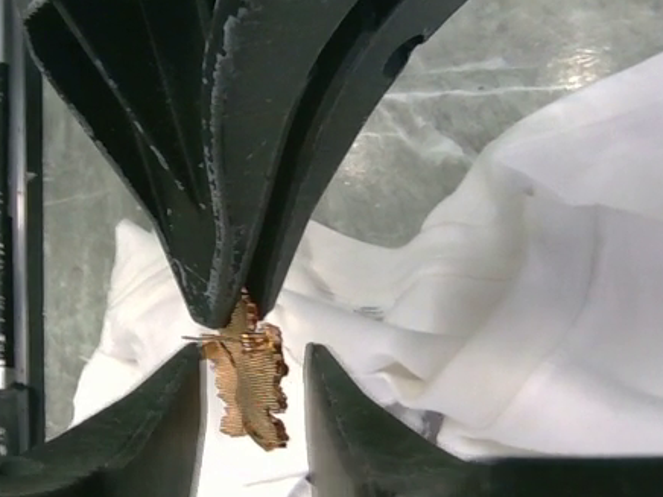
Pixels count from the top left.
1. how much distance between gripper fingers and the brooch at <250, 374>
Approximately 8 millimetres.
